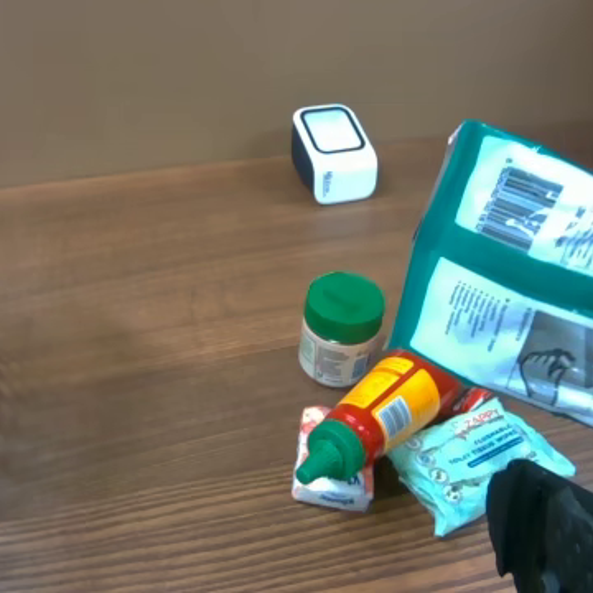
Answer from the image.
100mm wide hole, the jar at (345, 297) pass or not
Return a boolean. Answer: True
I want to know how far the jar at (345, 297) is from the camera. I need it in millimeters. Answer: About 448mm from the camera.
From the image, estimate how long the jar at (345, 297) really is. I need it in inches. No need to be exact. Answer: Looks like 4in.
